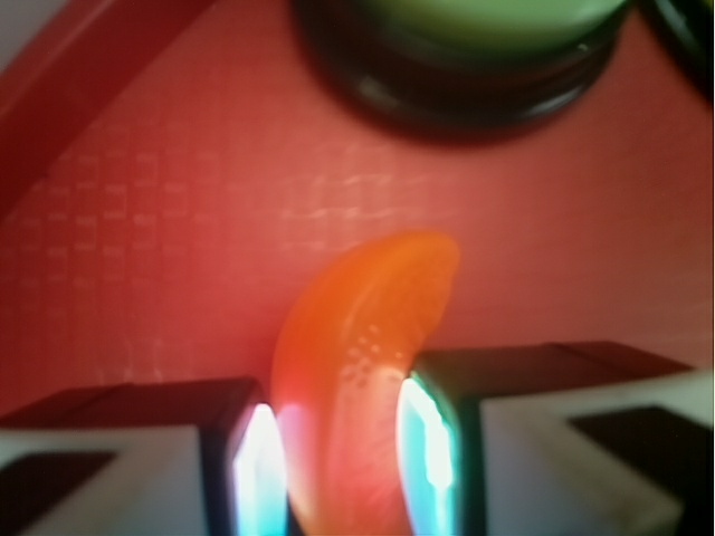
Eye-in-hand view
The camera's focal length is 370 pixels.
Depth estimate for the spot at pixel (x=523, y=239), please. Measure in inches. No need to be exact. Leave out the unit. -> 4
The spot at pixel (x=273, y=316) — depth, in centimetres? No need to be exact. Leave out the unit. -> 9
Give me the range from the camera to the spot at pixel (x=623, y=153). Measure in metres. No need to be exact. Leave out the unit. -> 0.09
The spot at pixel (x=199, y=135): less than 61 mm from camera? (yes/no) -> no
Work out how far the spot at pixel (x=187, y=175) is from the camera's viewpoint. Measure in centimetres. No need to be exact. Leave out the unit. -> 9
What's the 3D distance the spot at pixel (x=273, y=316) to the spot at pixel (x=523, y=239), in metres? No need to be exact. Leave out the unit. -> 0.07
